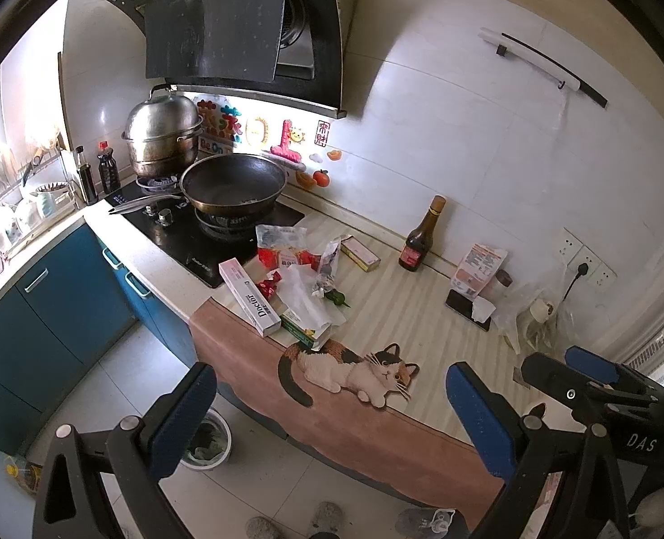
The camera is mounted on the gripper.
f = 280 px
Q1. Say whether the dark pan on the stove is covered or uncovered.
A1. uncovered

Q2. which one is more distant the cat-print counter mat at (396,318) or the small bin at (204,440)
Reply in plain English.
A2. The small bin is more distant.

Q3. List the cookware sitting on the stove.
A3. a lidded steel pot, a dark frying pan

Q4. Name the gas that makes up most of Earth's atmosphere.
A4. nitrogen

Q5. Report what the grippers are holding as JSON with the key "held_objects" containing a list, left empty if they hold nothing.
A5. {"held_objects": []}

Q6. Taking 20 inches as the threshold, is the dark bottle at (420,243) beyond it from the camera?
A6. Yes.

